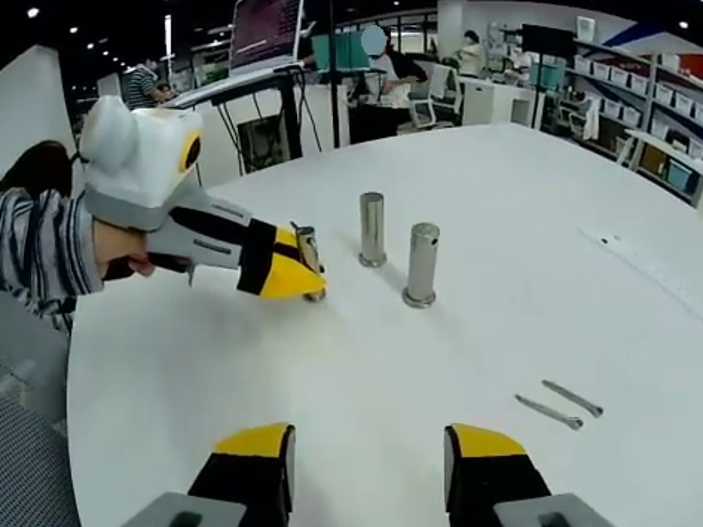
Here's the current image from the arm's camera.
In this picture, how far from the camera is the surface at (245, 422)? Use a full sentence.
Answer:
As far as I can tell, the surface at (245, 422) is 0.165 meters from the camera.
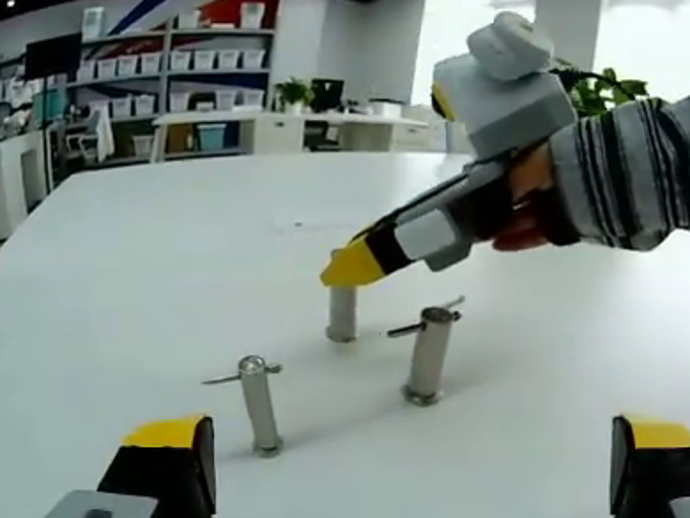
In this picture, how far from the camera is the surface at (384, 140)? Use a full sentence.
Answer:
As far as I can tell, the surface at (384, 140) is 3.277 meters from the camera.
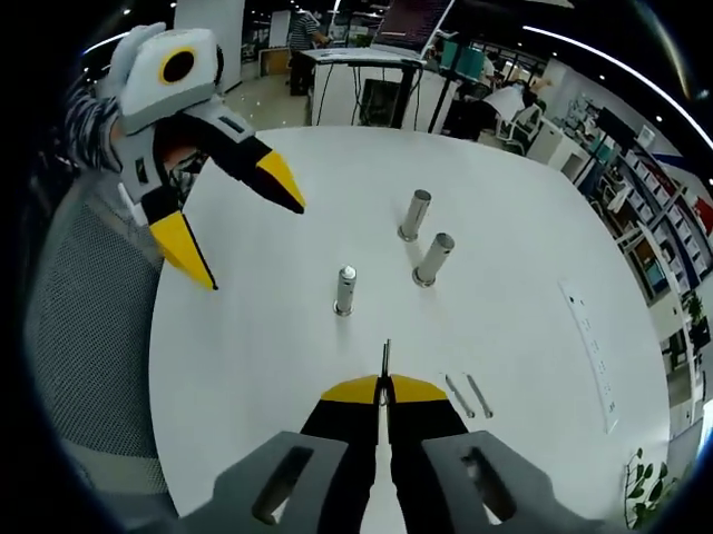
In this picture, how far from the camera is the bench located at (256, 367)? Use a full sentence.
Answer:
As far as I can tell, the bench located at (256, 367) is 0.177 meters from the camera.
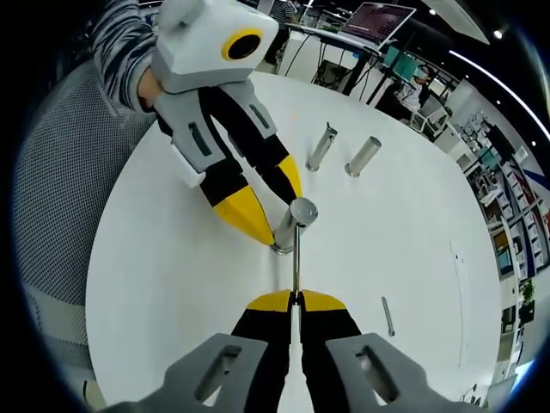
In this picture, how far from the camera is the surface at (259, 357)? Use a full sentence.
Answer:
As far as I can tell, the surface at (259, 357) is 0.044 meters from the camera.
